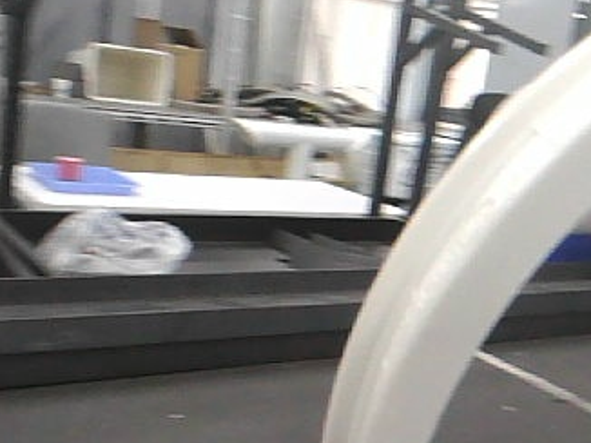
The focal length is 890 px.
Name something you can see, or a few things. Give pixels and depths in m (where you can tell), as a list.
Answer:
- crumpled plastic bag [113, 242]
- white curved PVC pipe [526, 162]: 0.097 m

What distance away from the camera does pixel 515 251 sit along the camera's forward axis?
0.09m

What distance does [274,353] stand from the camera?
3.677ft

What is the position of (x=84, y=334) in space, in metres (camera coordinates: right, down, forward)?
(-0.228, 0.123, 0.979)

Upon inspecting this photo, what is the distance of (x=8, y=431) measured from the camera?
87.0cm

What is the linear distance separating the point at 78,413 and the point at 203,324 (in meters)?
0.20

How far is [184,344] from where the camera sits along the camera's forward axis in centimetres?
105.5

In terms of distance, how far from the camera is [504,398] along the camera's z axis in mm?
1096

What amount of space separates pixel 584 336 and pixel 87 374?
2.635ft

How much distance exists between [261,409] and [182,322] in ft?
0.49

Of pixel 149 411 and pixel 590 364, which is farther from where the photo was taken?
pixel 590 364

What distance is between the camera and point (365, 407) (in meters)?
0.10

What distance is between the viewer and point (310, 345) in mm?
1131

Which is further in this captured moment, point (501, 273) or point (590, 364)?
point (590, 364)

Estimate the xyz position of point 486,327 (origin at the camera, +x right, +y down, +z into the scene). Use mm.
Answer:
(21, 11, 95)

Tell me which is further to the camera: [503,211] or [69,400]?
[69,400]

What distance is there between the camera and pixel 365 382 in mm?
115
